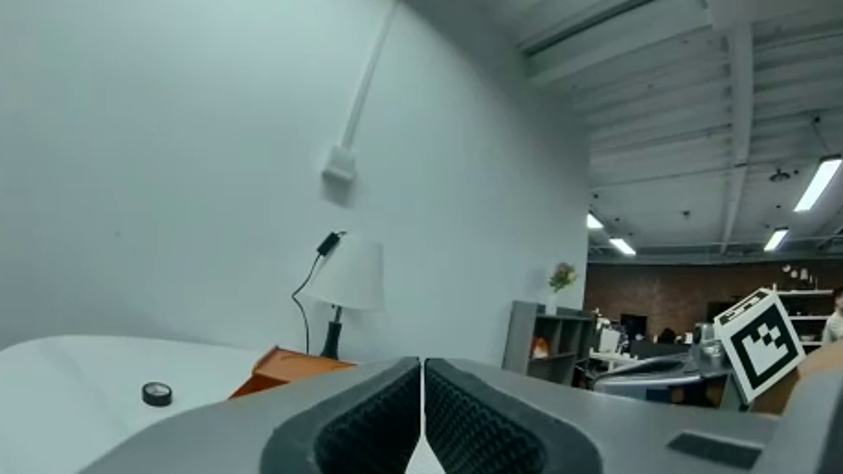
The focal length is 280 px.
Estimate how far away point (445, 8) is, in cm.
118.7
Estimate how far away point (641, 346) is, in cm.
279.0
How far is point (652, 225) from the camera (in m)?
3.70
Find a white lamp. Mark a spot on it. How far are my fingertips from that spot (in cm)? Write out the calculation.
Where the fingertips would meet: pixel (438, 350), depth ~ 11.0 cm
White lamp: pixel (348, 280), depth ~ 62.8 cm
Ahead = object depth - fingertip depth = 62.8 - 11.0 = 51.8 cm
Right of the fingertips ~ -17.5 cm
Down from the fingertips ~ 8.1 cm
Total distance = sqrt(ahead**2 + right**2 + down**2) = sqrt(51.8**2 + (-17.5)**2 + 8.1**2) = 55.3 cm
